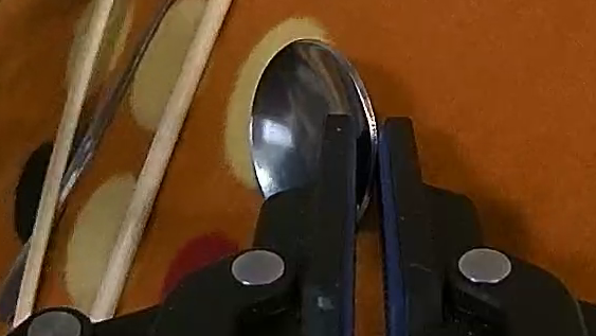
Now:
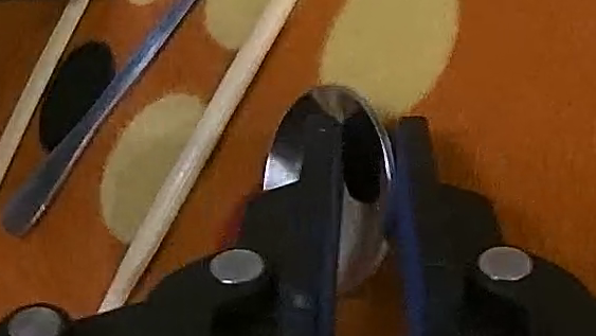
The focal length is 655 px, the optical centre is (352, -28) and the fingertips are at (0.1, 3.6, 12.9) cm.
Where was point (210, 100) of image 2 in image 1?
[138, 178]
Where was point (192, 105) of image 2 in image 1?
[126, 185]
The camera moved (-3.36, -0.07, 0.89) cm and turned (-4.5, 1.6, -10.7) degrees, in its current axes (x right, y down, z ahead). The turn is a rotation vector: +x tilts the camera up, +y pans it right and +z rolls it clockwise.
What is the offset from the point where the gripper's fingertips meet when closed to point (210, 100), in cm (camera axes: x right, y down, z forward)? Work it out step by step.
Match in image 1: (138, 178)
Lens distortion: too large to triangulate
Depth by eye ≈ 15.3 cm
Right of the camera = (x - centre x) * depth / focal length = (210 - 352) * 15.3 / 655 = -3.3 cm
Down from the camera = (y - centre y) * depth / focal length = (100 - (-28)) * 15.3 / 655 = 3.0 cm
From the fingertips = (right, down, depth) - fingertips = (-3.3, 3.0, 15.3) - (0.1, 3.6, 12.9) = (-3.4, -0.6, 2.4) cm
Between the fingers? no
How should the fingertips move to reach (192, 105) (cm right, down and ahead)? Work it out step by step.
Match in image 1: (126, 185)
Lens distortion: too large to triangulate
Depth by eye ≈ 15.5 cm
Right of the camera ≈ -3.9 cm
Down from the camera ≈ 3.3 cm
From the fingertips = (right, down, depth) - fingertips = (-3.9, 3.3, 15.5) - (0.1, 3.6, 12.9) = (-4.0, -0.3, 2.6) cm
Between the fingers? no
